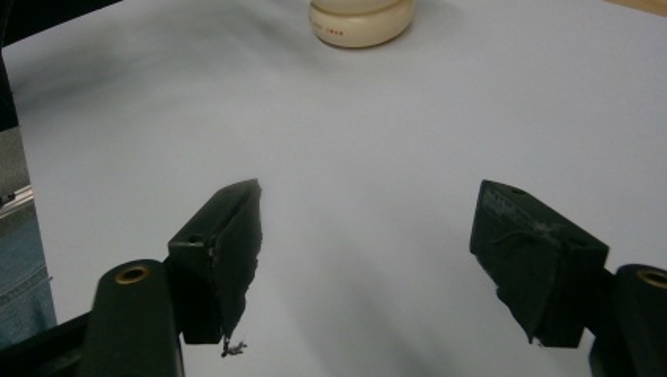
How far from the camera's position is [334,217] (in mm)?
214

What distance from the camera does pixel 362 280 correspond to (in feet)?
0.613

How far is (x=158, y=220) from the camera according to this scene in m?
0.232

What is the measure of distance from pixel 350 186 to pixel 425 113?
86 mm

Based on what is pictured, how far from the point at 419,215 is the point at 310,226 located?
0.066m

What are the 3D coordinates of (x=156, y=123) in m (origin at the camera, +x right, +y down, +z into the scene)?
(-0.155, -0.057, 0.299)

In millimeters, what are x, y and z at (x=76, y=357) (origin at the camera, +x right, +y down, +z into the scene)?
(-44, 29, 58)

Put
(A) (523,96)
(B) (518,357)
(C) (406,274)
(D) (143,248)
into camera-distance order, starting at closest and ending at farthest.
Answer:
(B) (518,357) < (C) (406,274) < (D) (143,248) < (A) (523,96)

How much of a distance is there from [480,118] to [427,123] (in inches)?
1.50

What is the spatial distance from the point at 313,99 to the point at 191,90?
124 millimetres

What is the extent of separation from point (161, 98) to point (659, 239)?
14.91 inches

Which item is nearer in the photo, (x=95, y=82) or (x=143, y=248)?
(x=143, y=248)

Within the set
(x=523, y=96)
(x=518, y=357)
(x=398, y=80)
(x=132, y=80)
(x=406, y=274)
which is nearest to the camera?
(x=518, y=357)

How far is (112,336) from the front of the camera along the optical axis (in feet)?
0.173

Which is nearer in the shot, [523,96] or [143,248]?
[143,248]

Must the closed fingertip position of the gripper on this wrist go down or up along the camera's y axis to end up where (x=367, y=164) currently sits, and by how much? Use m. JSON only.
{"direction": "up", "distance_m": 0.023}

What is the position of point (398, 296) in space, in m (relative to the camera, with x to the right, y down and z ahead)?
(0.035, 0.057, 0.179)

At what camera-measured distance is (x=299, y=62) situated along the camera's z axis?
0.324m

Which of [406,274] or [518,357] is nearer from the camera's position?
[518,357]

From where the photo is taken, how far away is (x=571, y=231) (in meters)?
0.071

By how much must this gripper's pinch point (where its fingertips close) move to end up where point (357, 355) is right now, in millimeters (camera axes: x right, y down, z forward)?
(3, 75, 52)

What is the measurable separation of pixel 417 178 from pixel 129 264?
0.601 ft

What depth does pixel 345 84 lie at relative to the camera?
29.4 centimetres

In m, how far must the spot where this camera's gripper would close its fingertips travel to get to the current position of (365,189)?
0.112

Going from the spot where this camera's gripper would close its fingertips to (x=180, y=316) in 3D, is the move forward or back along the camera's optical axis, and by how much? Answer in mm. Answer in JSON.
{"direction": "back", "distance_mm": 44}

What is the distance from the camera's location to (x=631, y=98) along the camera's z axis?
23.9cm

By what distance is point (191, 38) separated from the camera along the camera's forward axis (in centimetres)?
38.4
